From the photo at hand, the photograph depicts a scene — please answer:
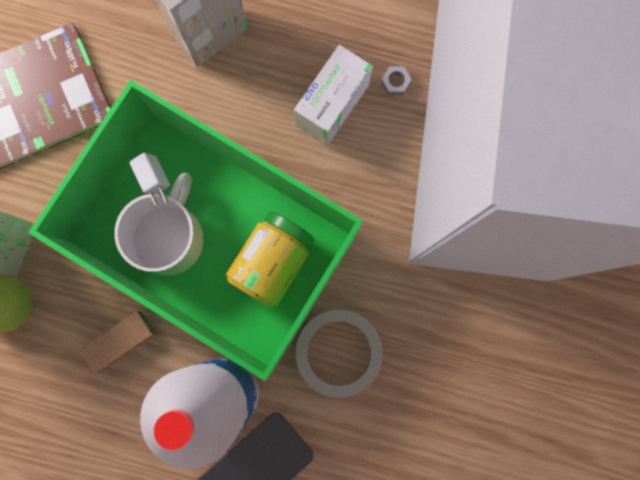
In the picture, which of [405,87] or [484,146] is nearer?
[484,146]

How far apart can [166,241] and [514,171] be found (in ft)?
1.739

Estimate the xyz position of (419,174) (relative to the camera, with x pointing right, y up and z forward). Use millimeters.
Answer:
(124, 82, 919)

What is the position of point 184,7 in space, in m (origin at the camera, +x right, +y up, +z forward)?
(-0.144, 0.246, 0.782)

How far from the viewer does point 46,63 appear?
3.028ft

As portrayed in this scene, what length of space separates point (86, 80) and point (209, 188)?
20.5 centimetres

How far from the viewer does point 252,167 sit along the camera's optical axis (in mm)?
858

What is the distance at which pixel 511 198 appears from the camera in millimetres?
480

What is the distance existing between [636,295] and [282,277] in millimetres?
437

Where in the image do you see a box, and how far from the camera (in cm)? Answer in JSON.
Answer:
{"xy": [332, 95], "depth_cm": 86.0}

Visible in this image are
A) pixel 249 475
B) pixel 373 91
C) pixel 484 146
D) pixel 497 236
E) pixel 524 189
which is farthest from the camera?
pixel 373 91

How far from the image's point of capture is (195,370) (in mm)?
663

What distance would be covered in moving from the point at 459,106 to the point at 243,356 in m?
0.363

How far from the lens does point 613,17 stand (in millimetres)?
494

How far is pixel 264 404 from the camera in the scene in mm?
890

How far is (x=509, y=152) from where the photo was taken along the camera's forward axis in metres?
0.483

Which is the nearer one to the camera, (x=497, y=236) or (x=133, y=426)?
(x=497, y=236)

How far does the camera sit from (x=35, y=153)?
3.029 ft
